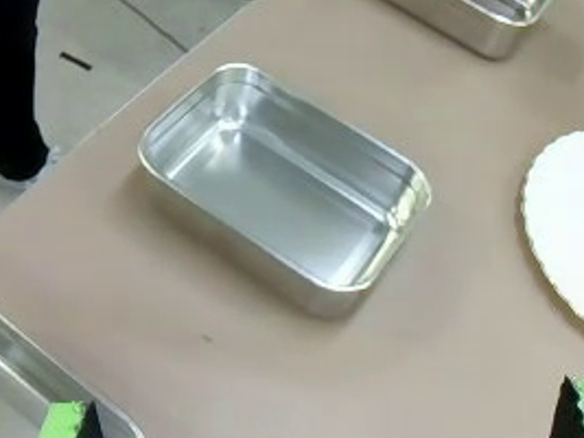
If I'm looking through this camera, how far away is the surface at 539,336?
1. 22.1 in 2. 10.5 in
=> 1.
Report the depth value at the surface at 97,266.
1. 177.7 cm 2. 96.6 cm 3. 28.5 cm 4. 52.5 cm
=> 4.
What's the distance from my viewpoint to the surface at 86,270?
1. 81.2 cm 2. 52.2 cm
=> 2.
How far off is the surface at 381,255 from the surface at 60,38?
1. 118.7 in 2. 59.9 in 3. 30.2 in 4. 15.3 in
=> 2.
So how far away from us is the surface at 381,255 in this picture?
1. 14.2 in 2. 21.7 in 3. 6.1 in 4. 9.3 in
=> 2.
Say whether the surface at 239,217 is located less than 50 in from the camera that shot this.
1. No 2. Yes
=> 2.
